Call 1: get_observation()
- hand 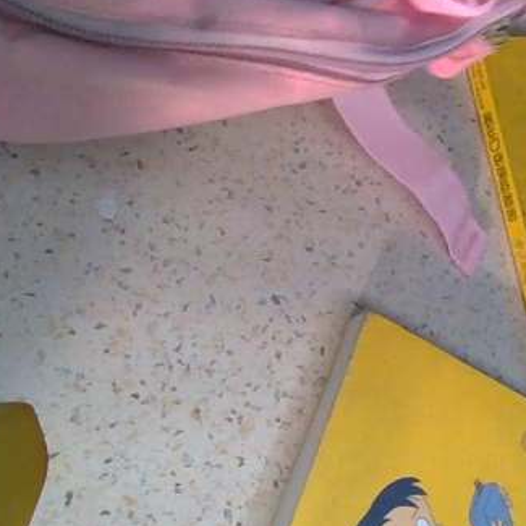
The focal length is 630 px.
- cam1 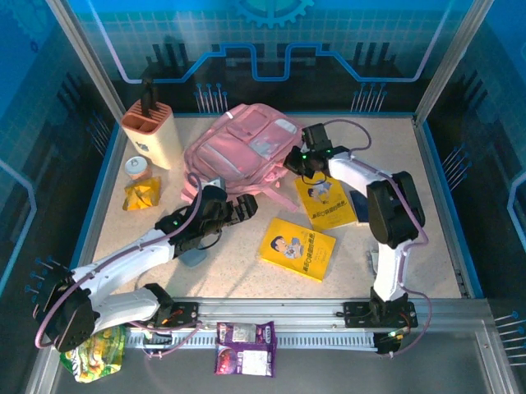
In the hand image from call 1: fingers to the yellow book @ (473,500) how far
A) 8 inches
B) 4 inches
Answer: A
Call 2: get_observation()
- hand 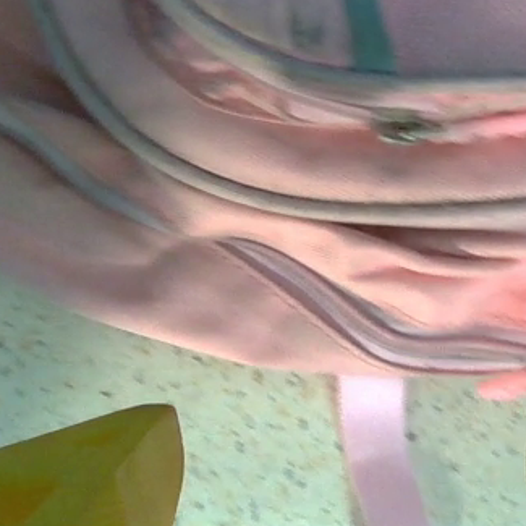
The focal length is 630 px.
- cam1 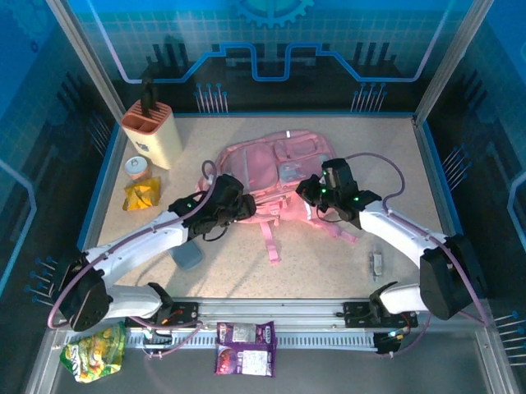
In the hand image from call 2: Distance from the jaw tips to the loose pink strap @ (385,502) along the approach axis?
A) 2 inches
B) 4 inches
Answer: B
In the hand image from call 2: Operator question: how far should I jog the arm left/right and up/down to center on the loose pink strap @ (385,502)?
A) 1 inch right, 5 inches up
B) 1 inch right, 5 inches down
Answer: B
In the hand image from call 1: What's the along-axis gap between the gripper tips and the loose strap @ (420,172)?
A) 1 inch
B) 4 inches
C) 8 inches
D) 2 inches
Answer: C
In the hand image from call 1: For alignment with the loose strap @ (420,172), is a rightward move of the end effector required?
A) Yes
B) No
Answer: A
